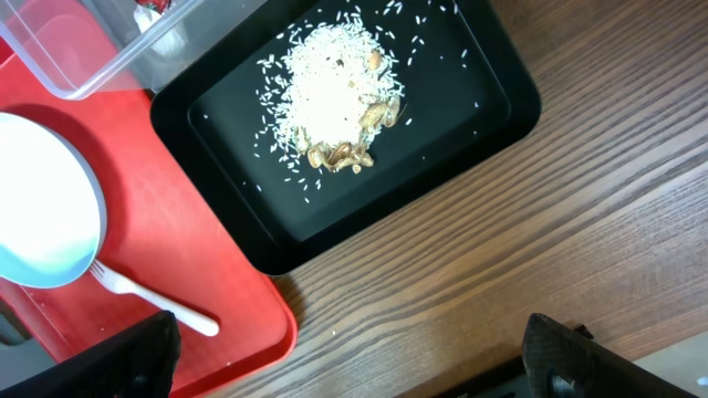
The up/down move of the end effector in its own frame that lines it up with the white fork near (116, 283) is 17.3 cm down.
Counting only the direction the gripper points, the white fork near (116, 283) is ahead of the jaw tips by 23.9 cm.
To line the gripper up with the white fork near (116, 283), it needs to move 25.5 cm left.
